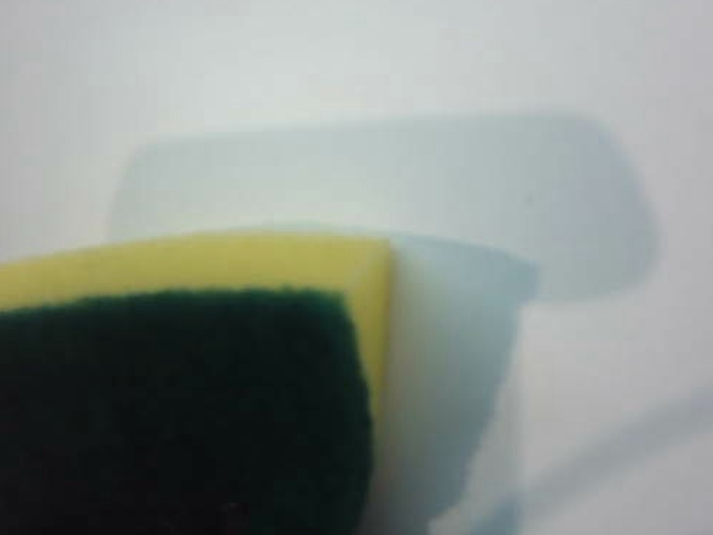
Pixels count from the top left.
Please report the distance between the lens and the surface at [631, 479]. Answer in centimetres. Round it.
8
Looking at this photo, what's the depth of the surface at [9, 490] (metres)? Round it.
0.08
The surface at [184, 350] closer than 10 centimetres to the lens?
yes
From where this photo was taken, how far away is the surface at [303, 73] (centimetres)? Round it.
10
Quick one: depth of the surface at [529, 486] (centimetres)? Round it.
9
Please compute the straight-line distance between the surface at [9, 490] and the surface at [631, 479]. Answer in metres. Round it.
0.08
